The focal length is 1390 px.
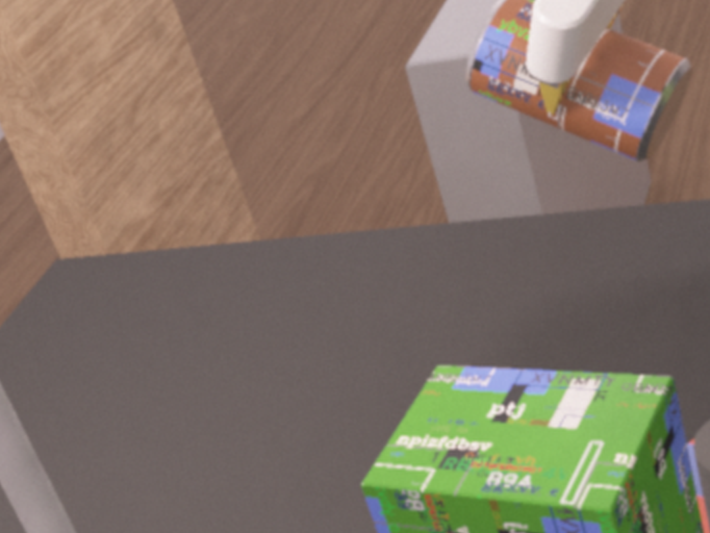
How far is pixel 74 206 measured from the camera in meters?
1.98

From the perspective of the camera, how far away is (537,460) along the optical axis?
19.17 inches

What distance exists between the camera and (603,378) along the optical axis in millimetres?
517

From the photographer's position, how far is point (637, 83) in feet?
2.78
